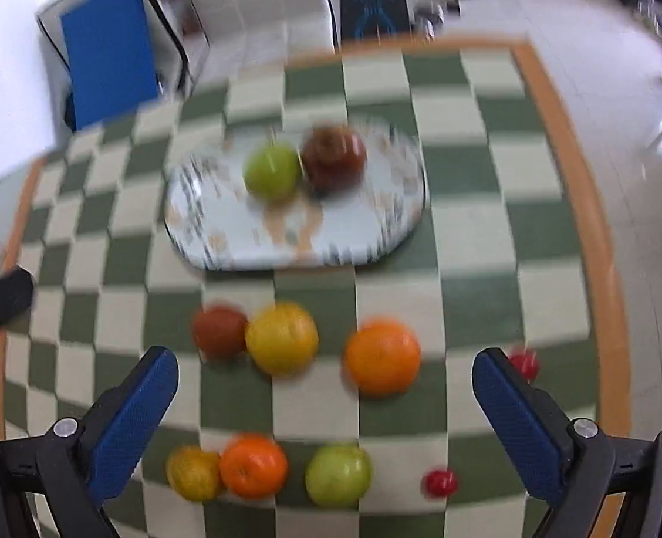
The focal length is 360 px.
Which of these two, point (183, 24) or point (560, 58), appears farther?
point (183, 24)

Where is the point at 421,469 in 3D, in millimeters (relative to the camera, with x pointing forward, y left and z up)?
(292, -84, -187)

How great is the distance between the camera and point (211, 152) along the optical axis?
0.40 m

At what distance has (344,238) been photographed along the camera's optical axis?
1.169 feet

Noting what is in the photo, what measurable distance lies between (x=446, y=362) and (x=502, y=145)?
0.25 meters

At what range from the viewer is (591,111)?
1.14m

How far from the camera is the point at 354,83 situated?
0.42 metres

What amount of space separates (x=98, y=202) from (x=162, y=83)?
0.72 m

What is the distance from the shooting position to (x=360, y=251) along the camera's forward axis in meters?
0.34

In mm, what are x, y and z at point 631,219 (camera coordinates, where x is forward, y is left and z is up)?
(999, -1127, 164)

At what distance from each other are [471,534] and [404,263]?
287 millimetres

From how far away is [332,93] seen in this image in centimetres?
42.3

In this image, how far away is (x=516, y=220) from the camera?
0.34 m

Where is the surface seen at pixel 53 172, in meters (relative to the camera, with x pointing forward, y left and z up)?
(0.493, 0.502, 0.166)

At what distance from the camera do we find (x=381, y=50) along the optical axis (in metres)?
0.43

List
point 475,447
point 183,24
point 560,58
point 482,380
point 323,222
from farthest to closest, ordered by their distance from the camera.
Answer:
point 183,24
point 560,58
point 323,222
point 475,447
point 482,380

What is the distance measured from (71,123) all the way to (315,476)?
128.4 cm

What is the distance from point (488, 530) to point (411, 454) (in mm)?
121

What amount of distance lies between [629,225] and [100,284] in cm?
153.6

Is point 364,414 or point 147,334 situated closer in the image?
point 364,414

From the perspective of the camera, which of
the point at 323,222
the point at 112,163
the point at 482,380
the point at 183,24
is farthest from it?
the point at 183,24

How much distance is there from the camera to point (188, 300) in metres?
0.38
